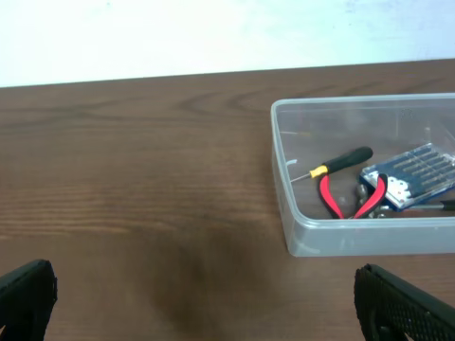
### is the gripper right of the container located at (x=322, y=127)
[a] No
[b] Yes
a

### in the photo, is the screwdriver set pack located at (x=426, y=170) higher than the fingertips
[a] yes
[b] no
a

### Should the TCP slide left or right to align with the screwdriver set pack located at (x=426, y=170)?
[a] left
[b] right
b

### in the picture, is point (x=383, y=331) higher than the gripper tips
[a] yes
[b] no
b

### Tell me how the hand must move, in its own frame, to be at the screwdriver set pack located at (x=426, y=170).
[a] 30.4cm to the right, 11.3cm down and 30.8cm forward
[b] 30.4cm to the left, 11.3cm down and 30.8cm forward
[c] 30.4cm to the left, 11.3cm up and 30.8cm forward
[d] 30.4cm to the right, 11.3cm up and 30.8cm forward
a

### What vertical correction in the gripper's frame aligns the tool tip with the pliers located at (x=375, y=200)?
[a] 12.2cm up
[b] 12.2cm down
b

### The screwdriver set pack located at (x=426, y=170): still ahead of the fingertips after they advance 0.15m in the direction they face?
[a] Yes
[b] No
a

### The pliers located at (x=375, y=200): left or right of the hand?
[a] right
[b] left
a

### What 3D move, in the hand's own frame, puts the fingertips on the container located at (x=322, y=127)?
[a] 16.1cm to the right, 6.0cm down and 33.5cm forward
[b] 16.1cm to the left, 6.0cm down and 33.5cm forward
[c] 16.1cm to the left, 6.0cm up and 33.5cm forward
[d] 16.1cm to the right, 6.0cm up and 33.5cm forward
a

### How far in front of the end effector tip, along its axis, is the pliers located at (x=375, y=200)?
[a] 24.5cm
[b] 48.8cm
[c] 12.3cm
a

